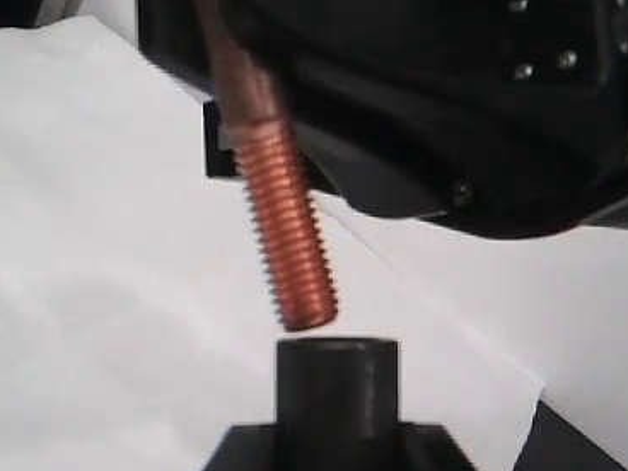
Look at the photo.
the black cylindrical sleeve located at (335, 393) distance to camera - 4 in
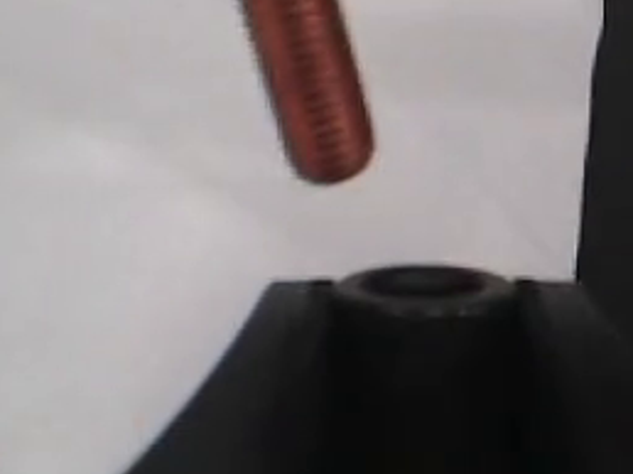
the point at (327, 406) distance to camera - 4 in
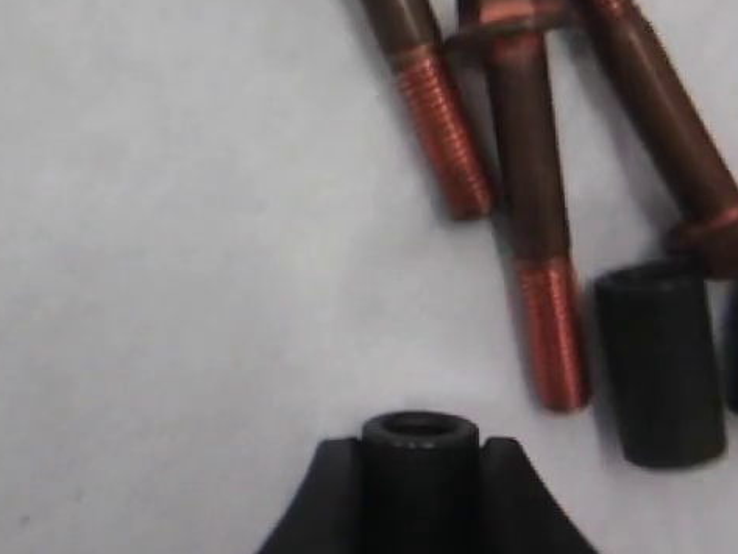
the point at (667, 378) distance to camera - 5 in
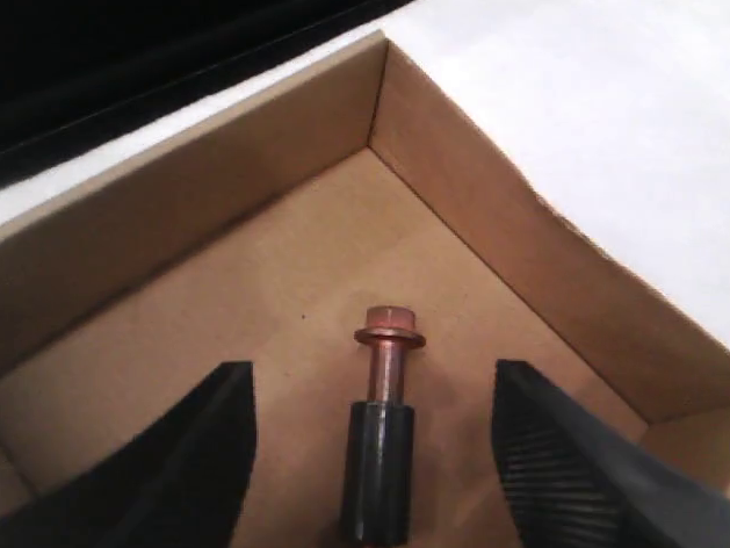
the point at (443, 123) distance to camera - 7 in
